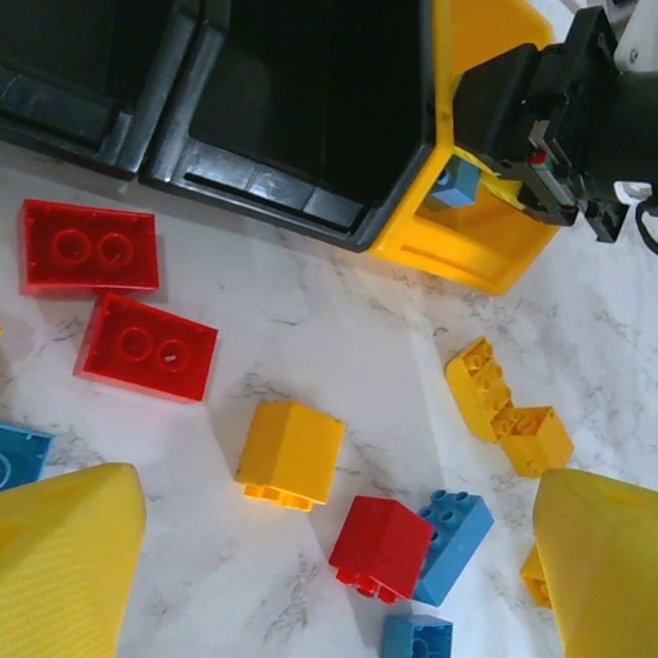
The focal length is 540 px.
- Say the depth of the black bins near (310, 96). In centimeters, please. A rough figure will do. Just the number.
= 31
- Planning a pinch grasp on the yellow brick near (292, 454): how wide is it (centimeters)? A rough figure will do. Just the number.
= 4
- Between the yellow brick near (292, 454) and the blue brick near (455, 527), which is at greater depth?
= blue brick
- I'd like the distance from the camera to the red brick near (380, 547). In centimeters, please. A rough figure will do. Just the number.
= 25
